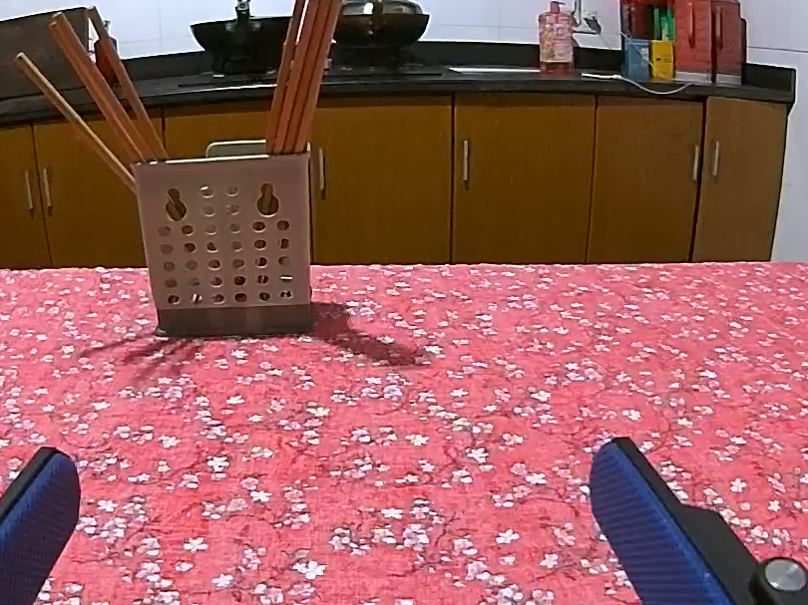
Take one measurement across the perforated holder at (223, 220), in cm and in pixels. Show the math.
Real span ≈ 12.6 cm
Opposite edges: (144, 243), (309, 238)
Apparent span = √((309 - 144)² + (243 - 238)²) = 165 px
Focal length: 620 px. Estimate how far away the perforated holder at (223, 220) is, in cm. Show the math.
Depth = focal length · real span / apparent span = 620 · 12.6 / 165 = 47.3 cm
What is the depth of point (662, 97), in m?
1.533
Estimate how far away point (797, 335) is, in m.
0.438
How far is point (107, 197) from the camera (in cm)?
157.5
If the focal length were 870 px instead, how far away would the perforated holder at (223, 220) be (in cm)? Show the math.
Depth = focal length · real span / apparent span = 870 · 12.6 / 165 = 66.4 cm
